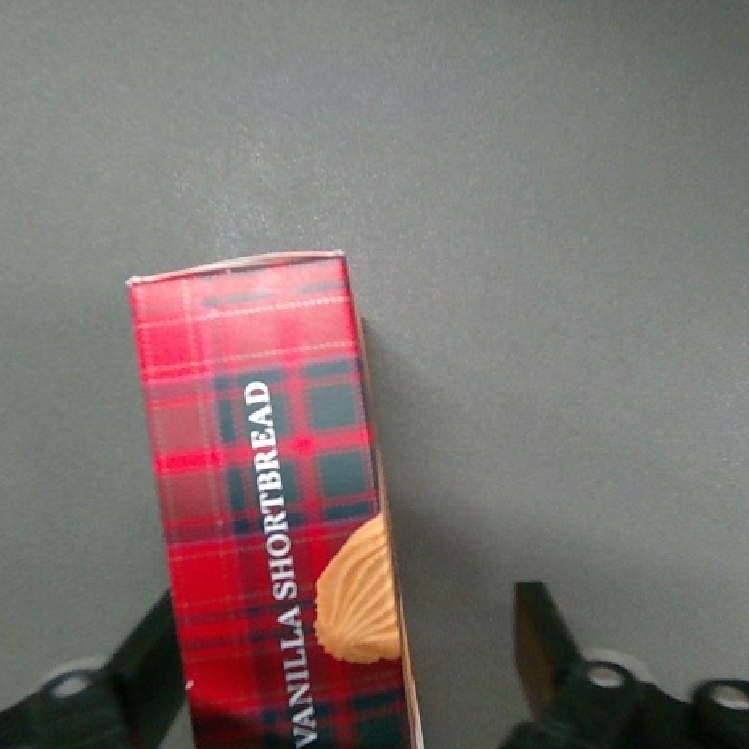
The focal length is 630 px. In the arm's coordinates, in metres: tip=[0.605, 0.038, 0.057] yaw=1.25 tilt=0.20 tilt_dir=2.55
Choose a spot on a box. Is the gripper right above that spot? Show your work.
Box: pixel (267, 434)
Where the gripper would land: (352, 593)
Gap right in the picture ≈ -0.014 m
Gap up in the picture ≈ 0.045 m
Picture right, in the arm's axes = (cos(yaw), sin(yaw)) = (cos(1.25), sin(1.25)) = (0.315, 0.949)
Picture up, in the arm's axes = (-sin(yaw), cos(yaw)) = (-0.949, 0.315)
Move = gap right · picture right + gap up · picture up = -0.014 · (0.315, 0.949) + 0.045 · (-0.949, 0.315) = (-0.047, 0.001) m
Target = tip + move = (0.605, 0.038) + (-0.047, 0.001) = (0.558, 0.039) m
Length of the move = √((-0.047)² + 0.001²) = 0.047 m
Lined up (within 0.02 m)? 0.047 ≥ 0.02, so no
